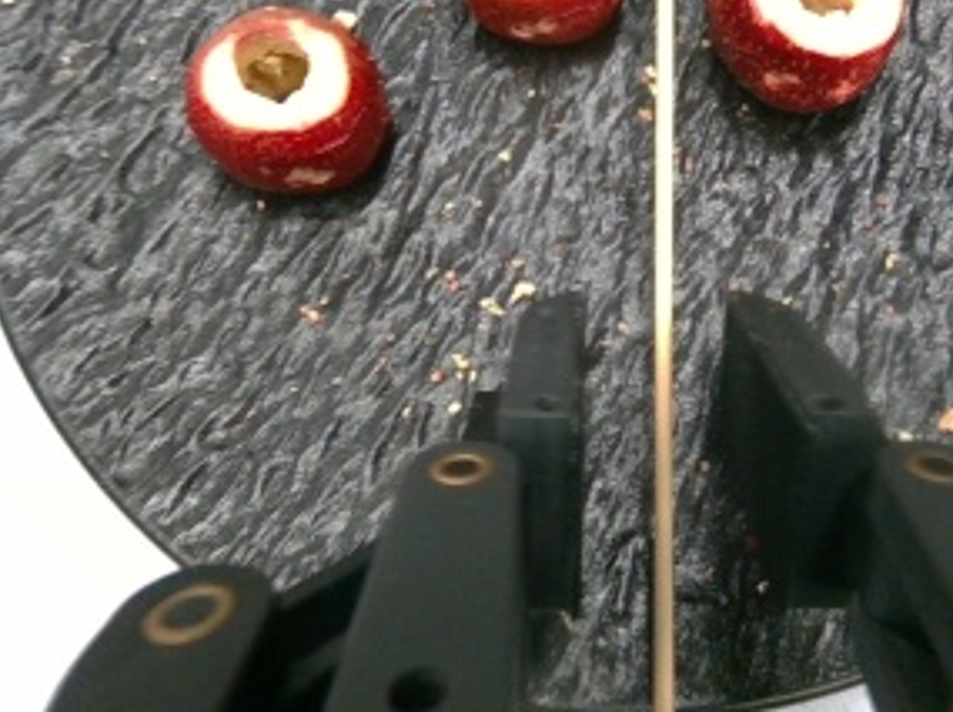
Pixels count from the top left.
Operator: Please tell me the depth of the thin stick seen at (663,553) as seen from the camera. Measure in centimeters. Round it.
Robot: 11
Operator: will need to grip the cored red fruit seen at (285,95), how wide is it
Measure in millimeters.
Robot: 28
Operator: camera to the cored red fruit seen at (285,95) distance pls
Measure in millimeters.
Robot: 111
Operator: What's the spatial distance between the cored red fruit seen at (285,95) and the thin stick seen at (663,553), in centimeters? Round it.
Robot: 9
